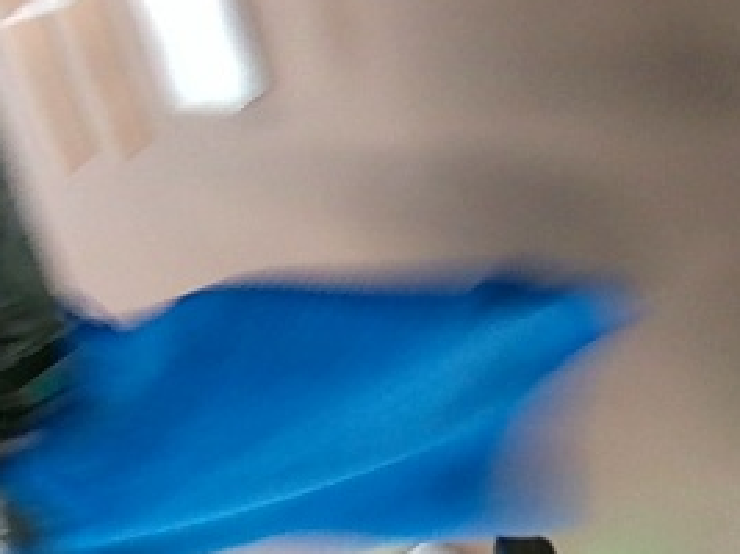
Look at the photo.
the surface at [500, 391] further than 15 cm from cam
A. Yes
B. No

A. Yes

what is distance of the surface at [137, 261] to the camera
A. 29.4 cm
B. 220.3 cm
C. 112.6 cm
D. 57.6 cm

C. 112.6 cm

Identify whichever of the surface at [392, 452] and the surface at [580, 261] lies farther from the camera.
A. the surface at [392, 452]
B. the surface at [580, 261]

B. the surface at [580, 261]

